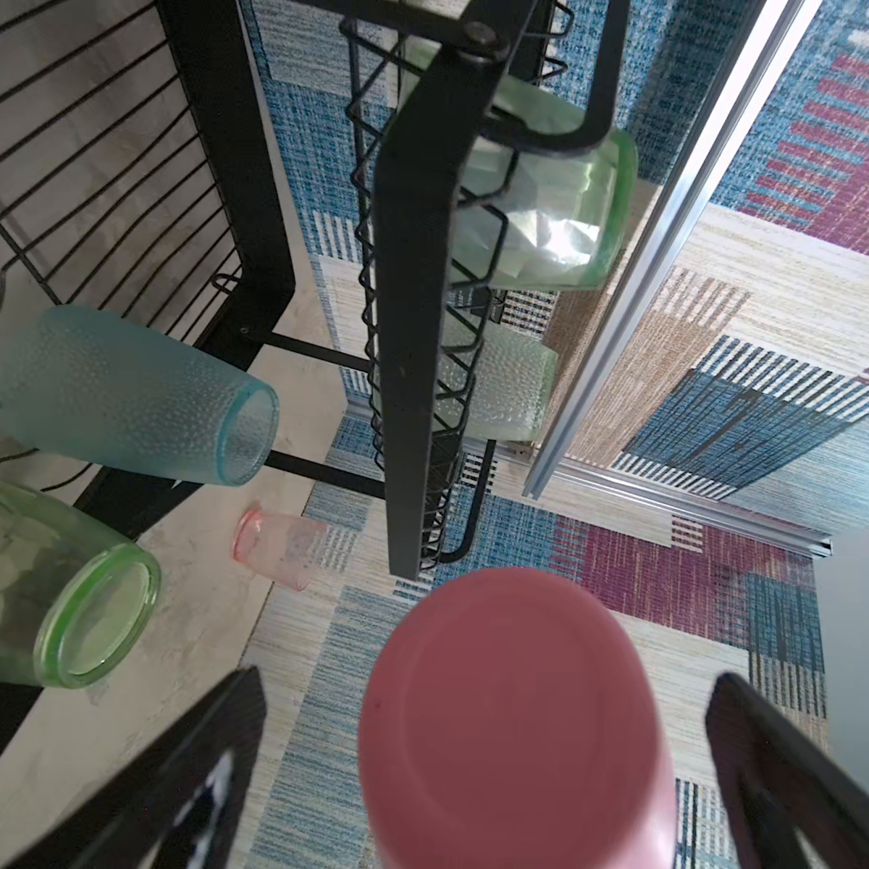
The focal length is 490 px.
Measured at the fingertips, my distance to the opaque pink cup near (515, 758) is 0.4 in.
